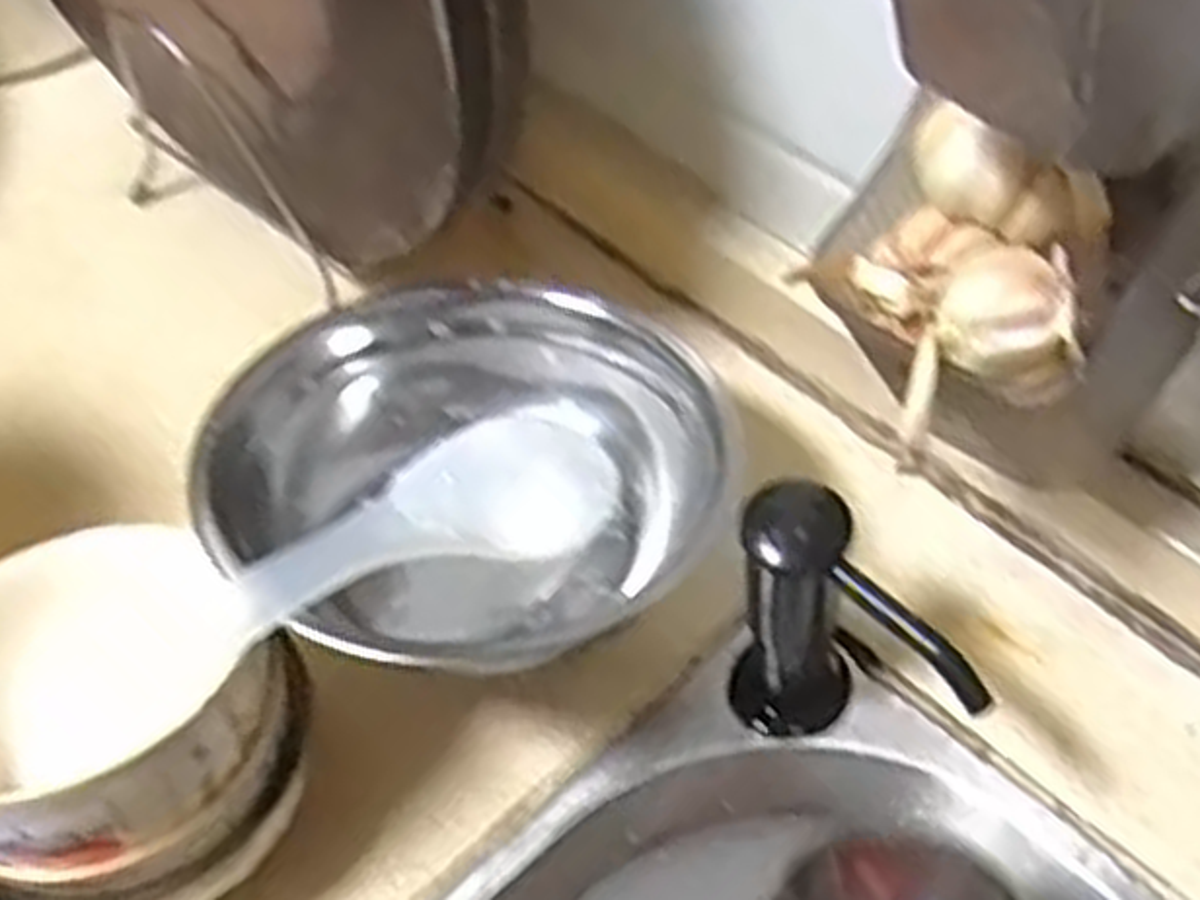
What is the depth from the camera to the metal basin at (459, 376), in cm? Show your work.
Opposite edges: (188, 476), (732, 476)
Real size parallel to the image plane ~ 19.7 cm
Apparent size = 732 - 188 = 544 px
Focal length ~ 1480 px
Distance = focal length * real size / apparent size = 1480 * 19.7 / 544 = 53.6 cm
